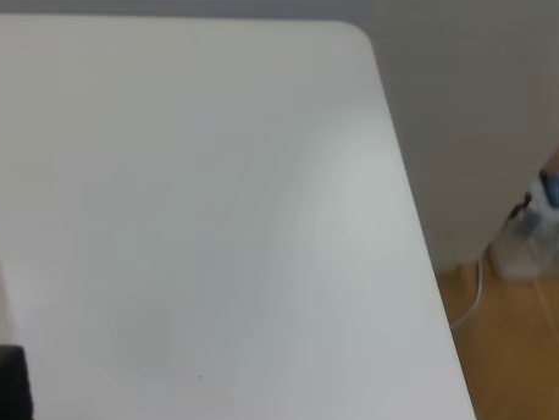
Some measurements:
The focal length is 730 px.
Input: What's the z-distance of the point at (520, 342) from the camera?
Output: 144.6 centimeters.
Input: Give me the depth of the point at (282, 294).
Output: 51.7 centimeters.
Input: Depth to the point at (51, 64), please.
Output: 61.4 centimeters.
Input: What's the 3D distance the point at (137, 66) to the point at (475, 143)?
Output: 48.8 centimeters.
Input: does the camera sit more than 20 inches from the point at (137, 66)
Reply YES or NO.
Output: YES.
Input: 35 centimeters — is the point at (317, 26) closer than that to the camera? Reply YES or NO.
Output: NO.
